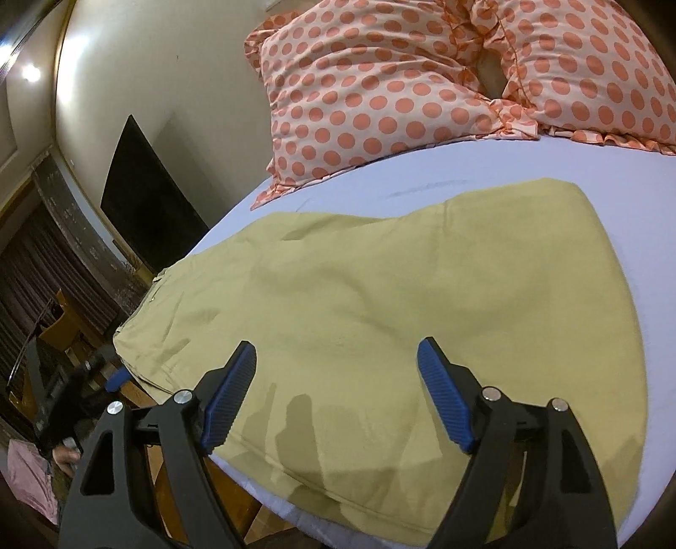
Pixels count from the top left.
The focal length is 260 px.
Query: Give a pixel on the dark screen, and its distance along the optical axis in mm. If something is missing from the image, reply null.
Result: [143, 202], 778 mm
Query: What's the depth to the spot at pixel [546, 160] (mm)? Just the number.
Result: 195
Query: Tell me whether the spot at pixel [404, 377] is closer to the camera than the spot at pixel [379, 213]. Yes or no?
Result: Yes
